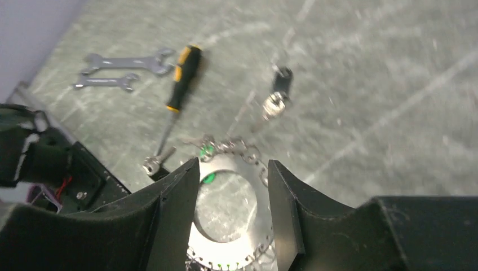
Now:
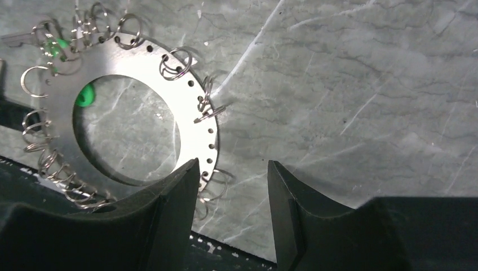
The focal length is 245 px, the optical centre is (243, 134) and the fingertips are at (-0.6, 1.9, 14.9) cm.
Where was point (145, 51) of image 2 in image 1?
[254, 163]
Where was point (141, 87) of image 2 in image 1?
[243, 181]
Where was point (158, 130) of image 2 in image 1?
[241, 209]
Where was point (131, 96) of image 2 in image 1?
[235, 185]
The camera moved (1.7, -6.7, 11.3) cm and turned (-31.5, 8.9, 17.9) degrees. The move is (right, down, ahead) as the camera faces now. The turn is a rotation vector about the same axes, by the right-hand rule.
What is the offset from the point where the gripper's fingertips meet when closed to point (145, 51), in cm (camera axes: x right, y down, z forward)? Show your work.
In image 1: (254, 163)
Lens distortion: small
Without the rotation = (254, 163) rotated by (31.5, -8.9, -17.9) degrees = (201, 24)
Shift in x = 201 - 145 = 56 px
Pixels from centre = 201 - 243 = -42 px
Depth = (focal length * move right - pixels from centre * move ahead) / shift = (245 * 1.7 - (-42) * 11.3) / 56 = (416.5 - (-474.6)) / 56 = 891.1 / 56 = 15.9 cm
Right of the camera = (x - centre x) * depth / focal length = (145 - 243) * 15.9 / 245 = -6.4 cm
Down from the camera = (y - centre y) * depth / focal length = (51 - 134) * 15.9 / 245 = -5.4 cm
From the fingertips = (right, down, depth) - fingertips = (-6.4, -5.4, 15.9) - (-0.6, 1.9, 14.9) = (-5.8, -7.3, 1.0) cm
If I closed now, would that point be between the fingertips? no
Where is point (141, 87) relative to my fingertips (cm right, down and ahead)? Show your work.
In image 1: (243, 181)
Lens distortion: small
Without the rotation = (243, 181) rotated by (31.5, -8.9, -17.9) degrees = (196, 48)
Shift in x = 196 - 141 = 55 px
Pixels from centre = 196 - 243 = -47 px
Depth = (focal length * move right - pixels from centre * move ahead) / shift = (245 * 1.7 - (-47) * 11.3) / 55 = (416.5 - (-531.1)) / 55 = 947.6 / 55 = 17.2 cm
Right of the camera = (x - centre x) * depth / focal length = (141 - 243) * 17.2 / 245 = -7.2 cm
Down from the camera = (y - centre y) * depth / focal length = (87 - 134) * 17.2 / 245 = -3.3 cm
From the fingertips = (right, down, depth) - fingertips = (-7.2, -3.3, 17.2) - (-0.6, 1.9, 14.9) = (-6.6, -5.2, 2.3) cm
If I closed now, would that point be between the fingertips? no
